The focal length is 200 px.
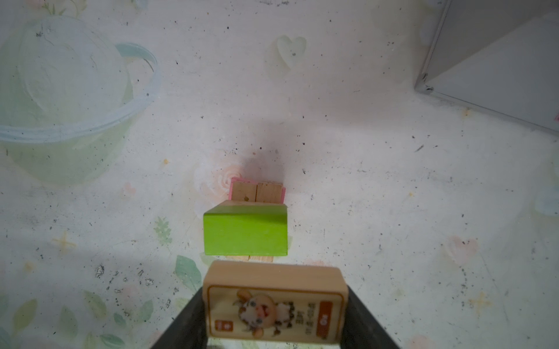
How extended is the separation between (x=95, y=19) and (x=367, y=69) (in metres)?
0.328

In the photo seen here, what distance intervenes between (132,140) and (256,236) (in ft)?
0.714

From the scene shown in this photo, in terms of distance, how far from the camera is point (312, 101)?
0.749 ft

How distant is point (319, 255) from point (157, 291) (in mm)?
218

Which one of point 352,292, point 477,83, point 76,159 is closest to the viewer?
point 352,292

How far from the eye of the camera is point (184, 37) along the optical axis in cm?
23.2

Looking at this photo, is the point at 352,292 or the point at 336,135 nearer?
the point at 352,292

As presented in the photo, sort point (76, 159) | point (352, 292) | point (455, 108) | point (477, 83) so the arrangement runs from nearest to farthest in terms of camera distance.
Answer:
point (352, 292)
point (477, 83)
point (455, 108)
point (76, 159)

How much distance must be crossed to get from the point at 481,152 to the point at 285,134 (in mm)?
222

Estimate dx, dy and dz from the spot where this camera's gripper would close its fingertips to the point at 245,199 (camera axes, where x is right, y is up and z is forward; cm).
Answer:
(-2.7, 3.7, 10.2)

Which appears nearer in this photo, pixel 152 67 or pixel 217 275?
pixel 217 275

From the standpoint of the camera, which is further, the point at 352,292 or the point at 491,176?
the point at 491,176

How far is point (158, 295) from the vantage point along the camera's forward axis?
0.855 ft

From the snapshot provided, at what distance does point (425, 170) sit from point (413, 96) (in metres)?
0.079

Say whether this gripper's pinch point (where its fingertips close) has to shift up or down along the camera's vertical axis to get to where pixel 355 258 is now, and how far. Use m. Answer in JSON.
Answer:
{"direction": "down", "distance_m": 0.033}

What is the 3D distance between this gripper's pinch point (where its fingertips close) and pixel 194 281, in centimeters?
20.3

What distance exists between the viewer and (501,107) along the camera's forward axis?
197mm

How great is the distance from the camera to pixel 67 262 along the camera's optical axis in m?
0.265

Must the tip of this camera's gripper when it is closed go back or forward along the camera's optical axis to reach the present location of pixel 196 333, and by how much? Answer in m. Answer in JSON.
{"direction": "back", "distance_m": 0.029}

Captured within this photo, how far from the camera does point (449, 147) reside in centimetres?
22.3

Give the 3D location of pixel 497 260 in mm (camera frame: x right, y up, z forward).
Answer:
(263, -82, 230)

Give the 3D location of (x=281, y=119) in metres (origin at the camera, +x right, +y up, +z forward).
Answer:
(0.009, 0.073, 0.232)

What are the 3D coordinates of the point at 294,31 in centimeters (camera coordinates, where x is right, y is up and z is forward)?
(2.3, 16.4, 22.3)

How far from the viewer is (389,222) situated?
234 mm

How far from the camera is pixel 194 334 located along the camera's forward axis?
6.5 centimetres

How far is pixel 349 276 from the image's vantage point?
0.242 meters
